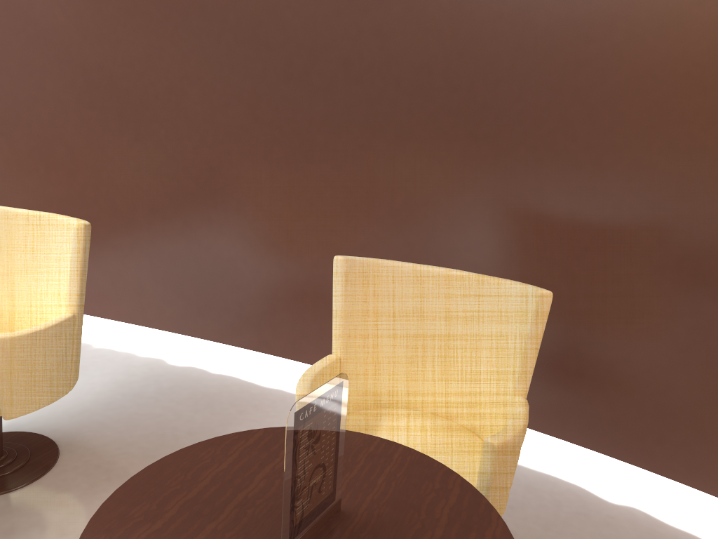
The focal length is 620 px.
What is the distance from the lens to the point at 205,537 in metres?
1.24

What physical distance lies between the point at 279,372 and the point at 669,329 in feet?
6.67

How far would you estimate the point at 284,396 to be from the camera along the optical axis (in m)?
3.27

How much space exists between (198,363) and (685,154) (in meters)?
2.68

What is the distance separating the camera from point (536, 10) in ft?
8.34

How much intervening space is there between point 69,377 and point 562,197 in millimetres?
2125

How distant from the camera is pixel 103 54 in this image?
3.46m

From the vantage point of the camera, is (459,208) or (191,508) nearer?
(191,508)

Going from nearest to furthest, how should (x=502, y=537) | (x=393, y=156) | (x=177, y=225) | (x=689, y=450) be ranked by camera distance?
(x=502, y=537)
(x=689, y=450)
(x=393, y=156)
(x=177, y=225)

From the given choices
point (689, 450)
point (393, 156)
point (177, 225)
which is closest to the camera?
point (689, 450)

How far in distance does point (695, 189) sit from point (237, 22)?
2.26 meters

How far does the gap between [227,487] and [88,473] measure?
1.42 meters

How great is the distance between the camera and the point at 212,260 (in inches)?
139

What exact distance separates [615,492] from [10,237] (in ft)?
9.15

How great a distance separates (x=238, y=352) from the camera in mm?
3736

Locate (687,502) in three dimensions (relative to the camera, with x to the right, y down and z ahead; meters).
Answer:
(1.38, 0.98, 2.61)

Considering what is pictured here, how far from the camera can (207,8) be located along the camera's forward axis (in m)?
3.19

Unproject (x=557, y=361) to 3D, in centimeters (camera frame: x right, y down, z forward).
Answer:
(89, 41, 278)

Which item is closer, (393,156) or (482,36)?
(482,36)

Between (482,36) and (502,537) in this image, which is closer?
(502,537)

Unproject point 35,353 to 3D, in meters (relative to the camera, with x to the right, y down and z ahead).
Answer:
(-1.15, 0.30, 2.22)

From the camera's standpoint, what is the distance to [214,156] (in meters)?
3.37

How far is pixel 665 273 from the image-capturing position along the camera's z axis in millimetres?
2463
